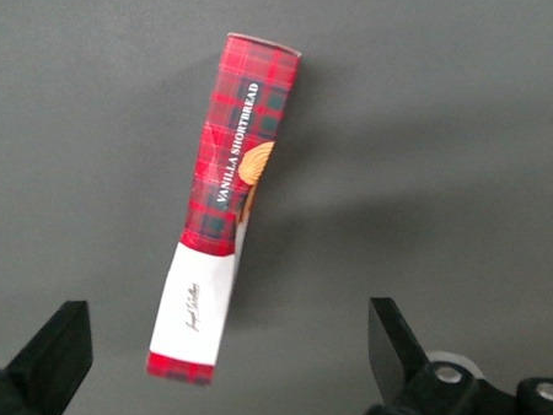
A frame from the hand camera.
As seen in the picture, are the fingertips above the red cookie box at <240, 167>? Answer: No.
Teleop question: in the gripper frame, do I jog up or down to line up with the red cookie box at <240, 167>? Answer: Up.
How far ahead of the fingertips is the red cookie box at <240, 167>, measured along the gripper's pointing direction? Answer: 10.1 cm.
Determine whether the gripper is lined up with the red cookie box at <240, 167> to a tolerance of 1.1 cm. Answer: No.
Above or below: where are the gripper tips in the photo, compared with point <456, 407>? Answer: Above.
